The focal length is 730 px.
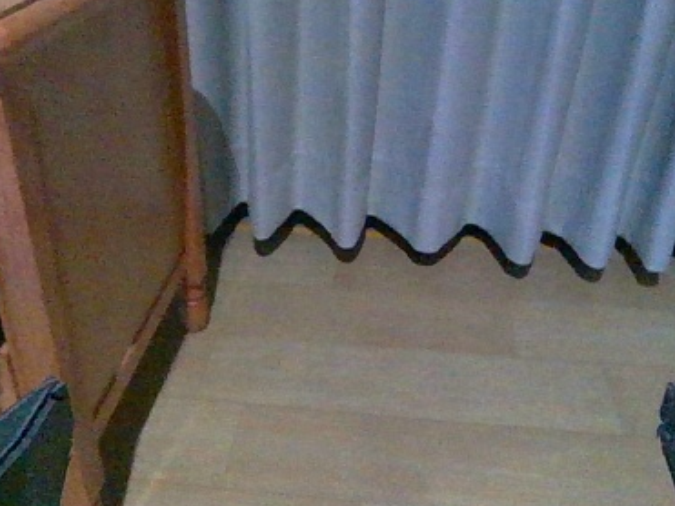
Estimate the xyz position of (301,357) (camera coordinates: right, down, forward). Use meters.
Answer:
(-0.047, 0.134, 0.932)

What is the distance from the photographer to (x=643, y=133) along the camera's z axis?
970mm

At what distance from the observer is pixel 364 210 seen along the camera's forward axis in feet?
3.57

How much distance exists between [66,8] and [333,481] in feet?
1.74

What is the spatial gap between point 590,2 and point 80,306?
702 millimetres

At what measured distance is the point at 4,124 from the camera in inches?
16.55

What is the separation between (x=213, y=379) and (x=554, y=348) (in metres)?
0.45

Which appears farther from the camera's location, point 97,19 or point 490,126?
point 490,126

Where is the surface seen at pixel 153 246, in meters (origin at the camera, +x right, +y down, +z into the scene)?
(-0.187, -0.007, 0.729)

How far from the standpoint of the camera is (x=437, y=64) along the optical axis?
38.37 inches

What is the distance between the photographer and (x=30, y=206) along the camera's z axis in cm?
45.6

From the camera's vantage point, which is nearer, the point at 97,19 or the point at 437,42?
the point at 97,19

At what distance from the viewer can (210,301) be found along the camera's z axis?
102.3 centimetres

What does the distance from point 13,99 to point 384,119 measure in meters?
0.67

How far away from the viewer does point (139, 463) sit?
0.77 meters

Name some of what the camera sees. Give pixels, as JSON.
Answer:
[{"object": "nightstand", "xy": [82, 162]}]

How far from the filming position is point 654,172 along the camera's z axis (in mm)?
1045

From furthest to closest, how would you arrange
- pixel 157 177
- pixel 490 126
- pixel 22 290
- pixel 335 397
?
1. pixel 490 126
2. pixel 335 397
3. pixel 157 177
4. pixel 22 290
